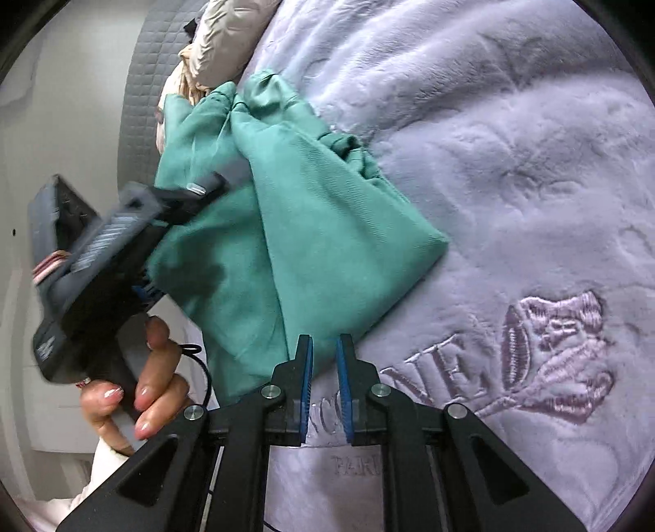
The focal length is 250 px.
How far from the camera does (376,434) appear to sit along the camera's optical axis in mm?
62

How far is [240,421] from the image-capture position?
0.207 feet

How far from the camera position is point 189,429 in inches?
2.27

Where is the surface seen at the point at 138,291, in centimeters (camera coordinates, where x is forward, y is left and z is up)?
(12.0, 10.8, -0.7)

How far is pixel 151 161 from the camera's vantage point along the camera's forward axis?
49.37 inches

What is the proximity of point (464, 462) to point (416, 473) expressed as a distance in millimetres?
15

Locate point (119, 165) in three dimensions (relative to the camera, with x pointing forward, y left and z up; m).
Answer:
(1.181, 1.389, 0.781)

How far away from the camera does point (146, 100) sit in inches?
36.07

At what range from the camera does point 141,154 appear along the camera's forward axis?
119.1 cm

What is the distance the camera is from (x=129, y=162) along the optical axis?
3.922ft

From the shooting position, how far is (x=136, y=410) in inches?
4.17

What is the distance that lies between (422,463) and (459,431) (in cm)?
1.7

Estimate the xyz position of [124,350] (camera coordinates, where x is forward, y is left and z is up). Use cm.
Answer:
(11.1, 11.6, -4.2)

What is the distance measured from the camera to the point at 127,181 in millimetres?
1310
